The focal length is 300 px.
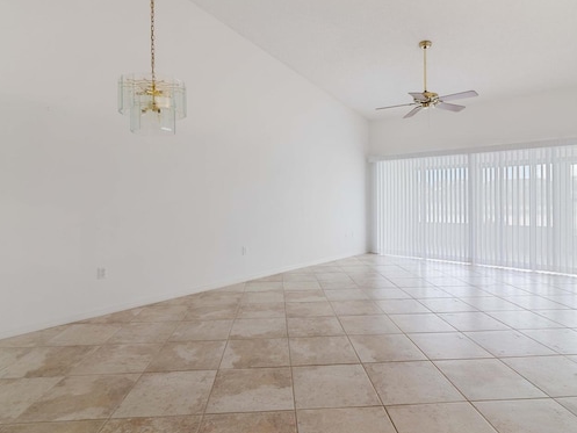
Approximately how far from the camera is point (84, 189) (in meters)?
3.25

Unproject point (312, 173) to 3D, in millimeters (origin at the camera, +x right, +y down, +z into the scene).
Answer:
(526, -935, 6385)

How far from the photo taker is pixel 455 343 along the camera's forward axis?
279cm

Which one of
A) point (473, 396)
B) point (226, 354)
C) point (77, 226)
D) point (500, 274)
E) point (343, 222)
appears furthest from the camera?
point (343, 222)

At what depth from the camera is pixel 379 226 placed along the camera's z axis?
815 cm

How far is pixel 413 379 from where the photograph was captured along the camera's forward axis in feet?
7.24

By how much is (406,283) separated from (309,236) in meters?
2.17

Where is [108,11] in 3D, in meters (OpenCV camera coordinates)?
(-2.05, -2.35, 3.33)

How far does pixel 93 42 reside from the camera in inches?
128

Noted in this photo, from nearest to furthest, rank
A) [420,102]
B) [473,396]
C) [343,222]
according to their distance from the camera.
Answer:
1. [473,396]
2. [420,102]
3. [343,222]

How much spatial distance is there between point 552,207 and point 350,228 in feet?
13.2

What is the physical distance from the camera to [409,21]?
154 inches

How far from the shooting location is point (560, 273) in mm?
5741

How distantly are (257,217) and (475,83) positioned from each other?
488 centimetres

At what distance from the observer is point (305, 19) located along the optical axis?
403 cm

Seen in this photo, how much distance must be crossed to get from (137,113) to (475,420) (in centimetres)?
317

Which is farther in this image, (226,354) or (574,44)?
(574,44)

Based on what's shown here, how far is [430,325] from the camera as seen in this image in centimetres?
319

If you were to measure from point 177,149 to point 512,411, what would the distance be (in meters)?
4.18

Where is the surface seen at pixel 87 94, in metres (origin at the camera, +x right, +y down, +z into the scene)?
(-2.20, -1.34, 3.23)

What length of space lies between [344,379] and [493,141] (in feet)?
21.1

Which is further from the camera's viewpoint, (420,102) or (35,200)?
(420,102)

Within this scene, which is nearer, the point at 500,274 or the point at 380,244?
the point at 500,274
